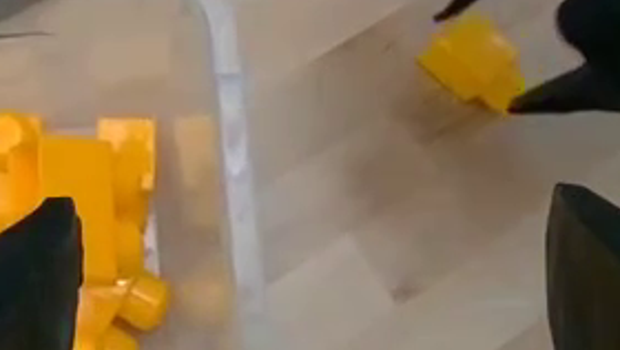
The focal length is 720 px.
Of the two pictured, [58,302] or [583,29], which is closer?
[58,302]

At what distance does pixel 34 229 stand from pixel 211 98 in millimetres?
175

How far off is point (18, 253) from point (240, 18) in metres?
0.353

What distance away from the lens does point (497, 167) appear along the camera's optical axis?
17.44 inches

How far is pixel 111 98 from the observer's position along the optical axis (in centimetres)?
39.3

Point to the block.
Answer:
(472, 63)

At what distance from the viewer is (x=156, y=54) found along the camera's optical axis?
1.333 ft

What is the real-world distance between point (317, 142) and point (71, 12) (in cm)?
18.2

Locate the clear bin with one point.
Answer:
[211, 7]

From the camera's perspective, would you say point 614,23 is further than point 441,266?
No

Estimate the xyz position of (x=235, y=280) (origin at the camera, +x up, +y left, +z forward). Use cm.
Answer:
(-3.5, 2.6, 24.5)

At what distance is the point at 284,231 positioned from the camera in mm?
403

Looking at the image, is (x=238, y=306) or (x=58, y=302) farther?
(x=238, y=306)

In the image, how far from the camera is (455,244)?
427 millimetres

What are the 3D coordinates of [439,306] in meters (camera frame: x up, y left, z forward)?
(-0.071, -0.068, 0.417)

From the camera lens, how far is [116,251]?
1.058 ft

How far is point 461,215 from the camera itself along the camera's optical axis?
431mm

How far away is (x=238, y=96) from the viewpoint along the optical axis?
25.9 cm

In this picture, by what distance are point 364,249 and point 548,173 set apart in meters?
0.121
